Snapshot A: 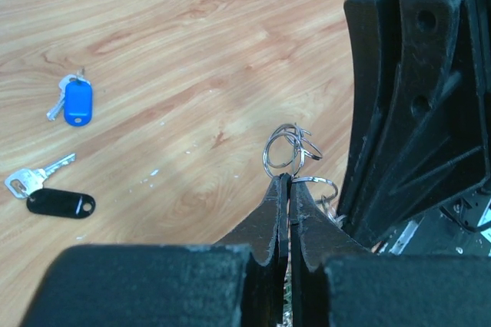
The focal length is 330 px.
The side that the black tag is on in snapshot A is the left.
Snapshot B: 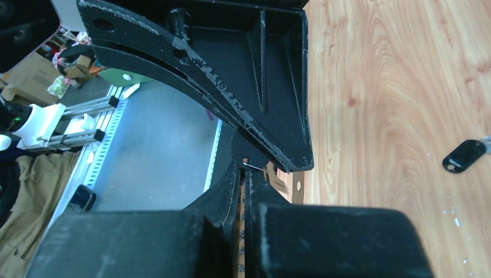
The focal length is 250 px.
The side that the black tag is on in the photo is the right.
